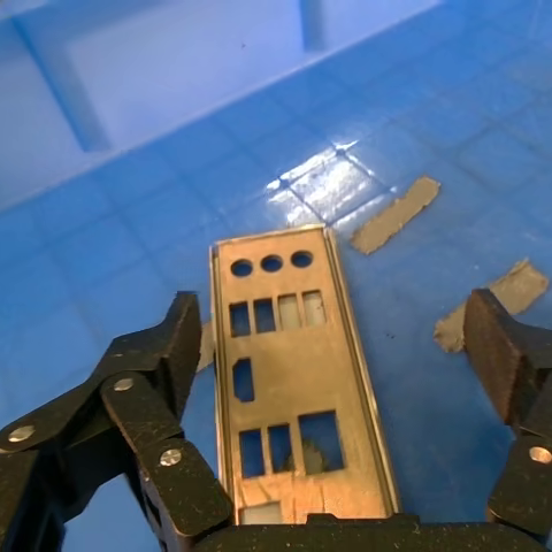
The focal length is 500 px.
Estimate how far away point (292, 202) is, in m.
0.204
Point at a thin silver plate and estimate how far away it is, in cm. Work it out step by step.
Pixel: (292, 385)
Opposite edges: (215, 394), (366, 368)
Size in pixels = √((366 − 215)² + (394 − 368)²) = 153 px
Actual size ≈ 4.7 cm
Depth = focal length × actual size ÷ size in pixels = 500 × 4.7 ÷ 153 = 15.4 cm
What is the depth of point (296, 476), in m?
0.139
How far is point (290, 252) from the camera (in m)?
0.185
